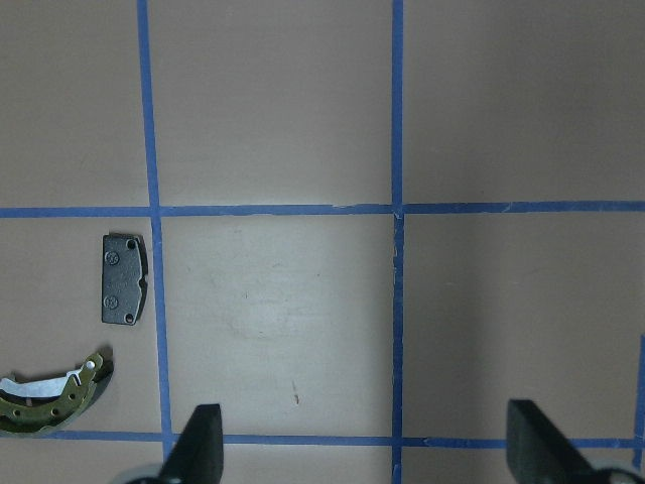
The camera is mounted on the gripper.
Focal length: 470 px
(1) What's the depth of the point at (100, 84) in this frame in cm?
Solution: 44.4 cm.
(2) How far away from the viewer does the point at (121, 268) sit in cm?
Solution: Depth: 45.7 cm.
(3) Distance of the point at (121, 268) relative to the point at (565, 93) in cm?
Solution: I get 44.6 cm.
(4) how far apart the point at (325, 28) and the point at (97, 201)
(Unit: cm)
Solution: I'd say 27.3 cm.
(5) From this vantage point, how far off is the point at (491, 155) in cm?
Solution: Around 43.8 cm.
